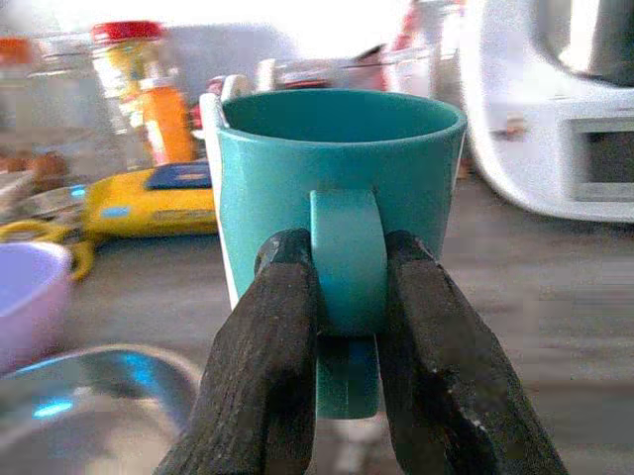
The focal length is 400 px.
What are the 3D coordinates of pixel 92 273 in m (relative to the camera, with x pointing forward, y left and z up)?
(0.351, 0.198, -0.036)

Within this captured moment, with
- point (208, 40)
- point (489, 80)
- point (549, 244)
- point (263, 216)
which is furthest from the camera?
point (208, 40)

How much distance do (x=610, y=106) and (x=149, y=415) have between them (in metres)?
0.43

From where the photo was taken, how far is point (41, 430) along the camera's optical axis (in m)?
0.19

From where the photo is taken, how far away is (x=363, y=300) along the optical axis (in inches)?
2.96

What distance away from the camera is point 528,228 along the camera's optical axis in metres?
0.36

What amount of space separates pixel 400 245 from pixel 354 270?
1.4 cm

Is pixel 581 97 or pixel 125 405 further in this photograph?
pixel 581 97

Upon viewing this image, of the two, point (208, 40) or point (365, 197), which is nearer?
point (365, 197)

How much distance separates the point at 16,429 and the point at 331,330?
20.1 centimetres

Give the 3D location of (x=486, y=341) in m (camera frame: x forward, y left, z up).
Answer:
(0.061, -0.026, -0.017)

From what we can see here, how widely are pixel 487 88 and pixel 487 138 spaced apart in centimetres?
5.2

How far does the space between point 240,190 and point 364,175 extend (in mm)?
33

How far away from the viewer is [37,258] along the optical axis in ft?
0.89

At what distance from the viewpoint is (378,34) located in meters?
0.59

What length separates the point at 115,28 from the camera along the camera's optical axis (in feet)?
1.86

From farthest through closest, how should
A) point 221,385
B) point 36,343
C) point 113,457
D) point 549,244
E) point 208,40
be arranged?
point 208,40 > point 549,244 > point 36,343 > point 113,457 > point 221,385

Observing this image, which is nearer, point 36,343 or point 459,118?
point 459,118

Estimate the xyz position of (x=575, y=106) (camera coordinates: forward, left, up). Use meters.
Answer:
(0.360, -0.236, 0.115)

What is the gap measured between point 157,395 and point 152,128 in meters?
0.42

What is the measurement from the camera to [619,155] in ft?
1.11

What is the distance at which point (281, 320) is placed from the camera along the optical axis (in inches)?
2.49

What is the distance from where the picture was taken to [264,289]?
69mm
